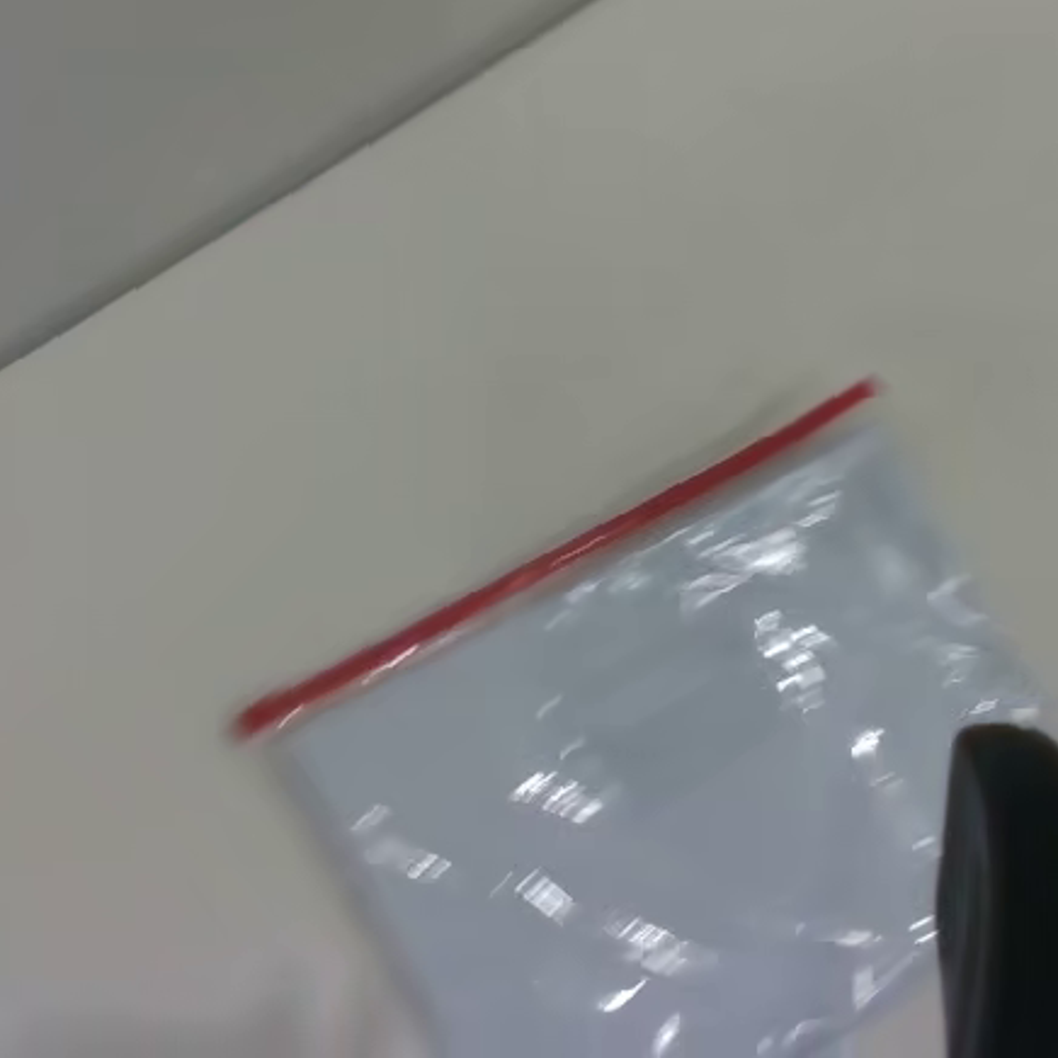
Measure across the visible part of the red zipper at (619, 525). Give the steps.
Physical size ≈ 32.0 cm
Edge pixels: (234, 730), (873, 391)
Size in the image = √((873 − 234)² + (730 − 391)²) = 723 px
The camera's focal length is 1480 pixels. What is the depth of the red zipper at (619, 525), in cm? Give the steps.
Depth = focal length × physical size / size in the image = 1480 × 32.0 / 723 = 65.5 cm
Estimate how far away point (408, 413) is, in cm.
64.1
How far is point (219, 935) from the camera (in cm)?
55.1
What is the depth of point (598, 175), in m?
0.706
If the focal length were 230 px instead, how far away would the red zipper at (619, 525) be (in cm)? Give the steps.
Depth = focal length × physical size / size in the image = 230 × 32.0 / 723 = 10.2 cm
